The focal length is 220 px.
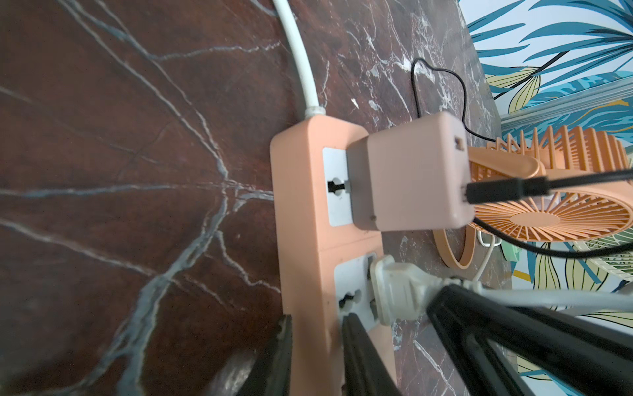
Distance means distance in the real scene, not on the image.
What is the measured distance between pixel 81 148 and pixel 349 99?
0.15m

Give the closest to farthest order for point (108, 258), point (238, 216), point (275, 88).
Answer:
point (108, 258)
point (238, 216)
point (275, 88)

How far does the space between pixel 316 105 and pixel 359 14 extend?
0.12 m

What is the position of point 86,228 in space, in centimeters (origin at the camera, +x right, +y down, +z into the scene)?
(-7.1, 0.9, 6.9)

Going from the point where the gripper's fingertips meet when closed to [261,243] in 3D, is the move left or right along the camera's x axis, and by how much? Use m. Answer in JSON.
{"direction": "left", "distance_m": 0.026}

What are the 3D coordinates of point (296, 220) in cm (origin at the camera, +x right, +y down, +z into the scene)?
(-0.9, 1.0, 10.1)

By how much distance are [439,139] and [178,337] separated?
116 mm

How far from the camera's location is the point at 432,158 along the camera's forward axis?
0.262 ft

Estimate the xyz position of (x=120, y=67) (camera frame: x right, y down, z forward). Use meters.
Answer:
(-0.069, -0.043, 0.078)

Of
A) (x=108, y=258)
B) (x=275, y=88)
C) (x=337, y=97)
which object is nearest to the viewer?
(x=108, y=258)

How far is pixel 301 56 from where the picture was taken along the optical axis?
12.4cm

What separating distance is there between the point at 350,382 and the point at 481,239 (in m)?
0.40

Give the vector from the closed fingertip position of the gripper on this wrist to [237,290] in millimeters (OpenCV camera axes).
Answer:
(-34, -12, 2)

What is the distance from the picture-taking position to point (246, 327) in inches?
3.90

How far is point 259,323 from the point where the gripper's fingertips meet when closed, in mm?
28

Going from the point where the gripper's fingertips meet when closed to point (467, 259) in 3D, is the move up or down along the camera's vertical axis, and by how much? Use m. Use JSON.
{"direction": "down", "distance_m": 0.027}

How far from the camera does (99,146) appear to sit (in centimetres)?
7.2

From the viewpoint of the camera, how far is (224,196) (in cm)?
9.8

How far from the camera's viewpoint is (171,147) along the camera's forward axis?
86 mm

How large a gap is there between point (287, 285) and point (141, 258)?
59 millimetres

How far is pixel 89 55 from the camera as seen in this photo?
73mm

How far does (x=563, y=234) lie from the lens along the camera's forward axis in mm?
234

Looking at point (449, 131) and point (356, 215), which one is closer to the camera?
point (449, 131)

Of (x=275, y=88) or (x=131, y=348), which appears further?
(x=275, y=88)

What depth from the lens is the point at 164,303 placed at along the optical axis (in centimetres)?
8.0

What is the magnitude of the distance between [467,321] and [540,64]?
30.76 inches

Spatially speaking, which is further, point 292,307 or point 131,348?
point 292,307
